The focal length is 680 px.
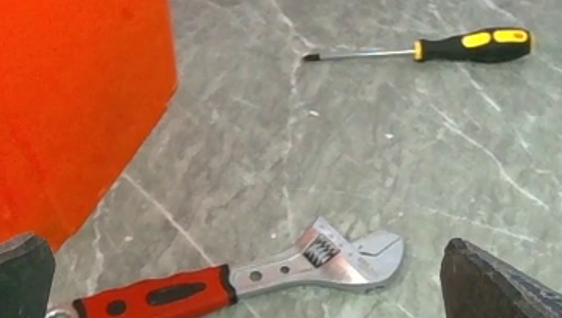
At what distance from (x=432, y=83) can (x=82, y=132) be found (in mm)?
303

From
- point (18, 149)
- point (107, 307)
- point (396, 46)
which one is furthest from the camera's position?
point (396, 46)

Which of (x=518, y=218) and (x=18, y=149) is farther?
(x=518, y=218)

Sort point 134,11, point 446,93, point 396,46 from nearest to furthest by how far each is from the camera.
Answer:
point 134,11 → point 446,93 → point 396,46

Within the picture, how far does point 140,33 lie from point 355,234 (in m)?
0.220

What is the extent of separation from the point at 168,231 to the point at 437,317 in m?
0.203

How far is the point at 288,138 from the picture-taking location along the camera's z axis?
0.565 metres

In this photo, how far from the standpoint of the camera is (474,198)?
0.516 m

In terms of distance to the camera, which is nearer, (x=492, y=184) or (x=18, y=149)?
(x=18, y=149)

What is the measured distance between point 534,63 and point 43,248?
1.814 feet

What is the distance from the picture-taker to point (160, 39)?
550 millimetres

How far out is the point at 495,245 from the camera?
0.488 metres

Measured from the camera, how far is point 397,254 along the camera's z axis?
0.471 metres

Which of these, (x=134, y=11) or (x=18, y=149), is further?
(x=134, y=11)

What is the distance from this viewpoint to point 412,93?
1.948 ft

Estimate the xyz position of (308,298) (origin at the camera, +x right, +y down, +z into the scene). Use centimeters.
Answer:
(1.9, 9.6, 46.6)

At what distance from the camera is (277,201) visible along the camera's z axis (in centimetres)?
52.2

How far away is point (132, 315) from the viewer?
1.465 ft

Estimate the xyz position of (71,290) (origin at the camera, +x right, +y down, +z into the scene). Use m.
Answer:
(-0.149, 0.094, 0.477)

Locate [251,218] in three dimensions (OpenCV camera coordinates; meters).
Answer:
(-0.022, 0.045, 0.513)

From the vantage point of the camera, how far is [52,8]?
0.398m

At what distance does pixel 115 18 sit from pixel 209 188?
0.149m

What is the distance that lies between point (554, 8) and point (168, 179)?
409 mm
